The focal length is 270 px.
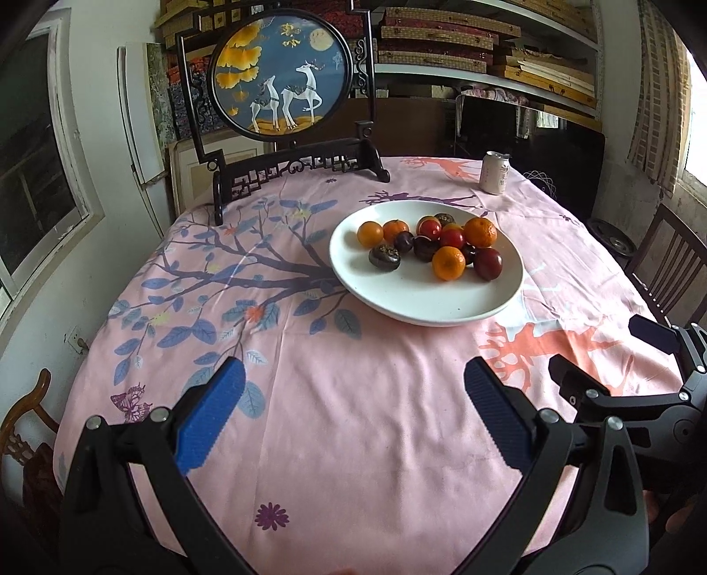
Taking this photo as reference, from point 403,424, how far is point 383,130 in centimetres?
123.2

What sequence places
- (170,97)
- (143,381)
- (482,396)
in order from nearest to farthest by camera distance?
(482,396) → (143,381) → (170,97)

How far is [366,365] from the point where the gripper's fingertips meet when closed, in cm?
13.0

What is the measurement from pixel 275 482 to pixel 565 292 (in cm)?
41.3

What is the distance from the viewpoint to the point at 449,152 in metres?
1.150

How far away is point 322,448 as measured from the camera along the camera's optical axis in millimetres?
191

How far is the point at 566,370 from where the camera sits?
0.114 m

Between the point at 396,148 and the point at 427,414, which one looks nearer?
the point at 427,414

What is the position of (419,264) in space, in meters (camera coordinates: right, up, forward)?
(0.086, 0.021, 0.349)

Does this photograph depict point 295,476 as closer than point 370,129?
Yes

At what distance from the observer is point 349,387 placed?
0.234m

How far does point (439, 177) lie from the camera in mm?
601

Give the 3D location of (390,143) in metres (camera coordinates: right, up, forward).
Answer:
(0.173, 0.645, 1.154)

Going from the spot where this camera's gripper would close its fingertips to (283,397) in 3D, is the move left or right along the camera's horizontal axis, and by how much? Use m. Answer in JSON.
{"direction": "left", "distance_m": 0.064}

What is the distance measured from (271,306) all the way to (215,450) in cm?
17.6

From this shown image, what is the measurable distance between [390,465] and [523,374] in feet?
0.525

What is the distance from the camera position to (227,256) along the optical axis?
39.9 centimetres

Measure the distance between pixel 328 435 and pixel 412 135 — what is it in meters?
1.261

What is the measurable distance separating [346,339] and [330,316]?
0.117 ft

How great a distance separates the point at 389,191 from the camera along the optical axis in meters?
0.536

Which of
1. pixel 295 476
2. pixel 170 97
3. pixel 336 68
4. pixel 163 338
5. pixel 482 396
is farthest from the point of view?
pixel 170 97

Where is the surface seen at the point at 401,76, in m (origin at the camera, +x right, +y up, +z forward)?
(0.242, 1.021, 1.067)

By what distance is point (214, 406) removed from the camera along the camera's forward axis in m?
0.082

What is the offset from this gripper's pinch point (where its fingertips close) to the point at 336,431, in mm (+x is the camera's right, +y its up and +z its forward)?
(-14, -91, 72)

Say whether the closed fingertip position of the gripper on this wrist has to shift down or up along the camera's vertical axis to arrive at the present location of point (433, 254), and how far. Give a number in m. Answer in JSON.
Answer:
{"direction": "up", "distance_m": 0.066}

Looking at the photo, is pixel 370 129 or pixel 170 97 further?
pixel 170 97

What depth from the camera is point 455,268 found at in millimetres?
303
